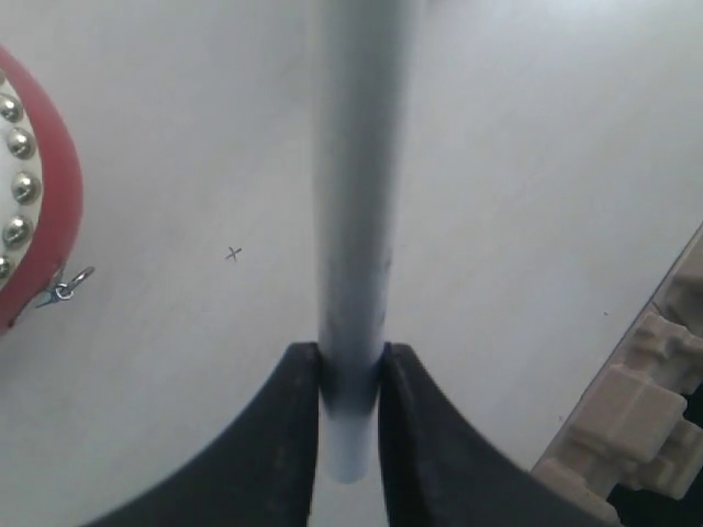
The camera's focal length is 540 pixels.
camera-to-surface at (159, 391) distance: 278 mm
estimated depth of the surface at (432, 105): 341 mm
the surface at (612, 389) depth estimate: 373 mm
depth gap the surface at (591, 86) vs the surface at (218, 282): 99 mm
the surface at (590, 111) depth (from camera): 388 mm
3D dist the surface at (612, 389) to the surface at (432, 105): 228 mm
the surface at (65, 434) depth (from camera): 262 mm
